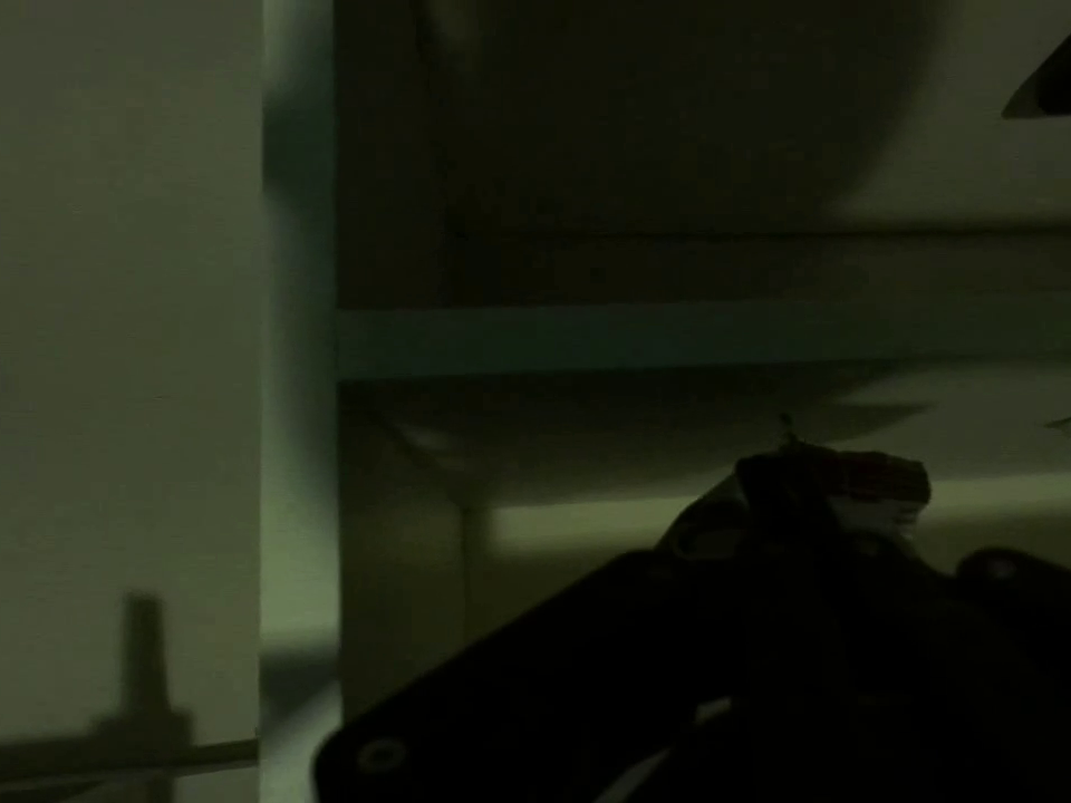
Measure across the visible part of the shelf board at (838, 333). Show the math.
Actual size ≈ 1.1 cm
Edge pixels: (837, 301), (839, 359)
Apparent size = √((839 - 837)² + (359 - 301)²) = 58 px
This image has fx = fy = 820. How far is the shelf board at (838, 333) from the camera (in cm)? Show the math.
Depth = focal length × actual size / apparent size = 820 × 1.1 / 58 = 15.6 cm
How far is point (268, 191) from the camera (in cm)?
15.1
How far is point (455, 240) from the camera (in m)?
0.549
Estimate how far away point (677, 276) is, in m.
0.581
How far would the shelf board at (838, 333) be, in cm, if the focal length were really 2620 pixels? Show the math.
Depth = focal length × actual size / apparent size = 2620 × 1.1 / 58 = 49.7 cm
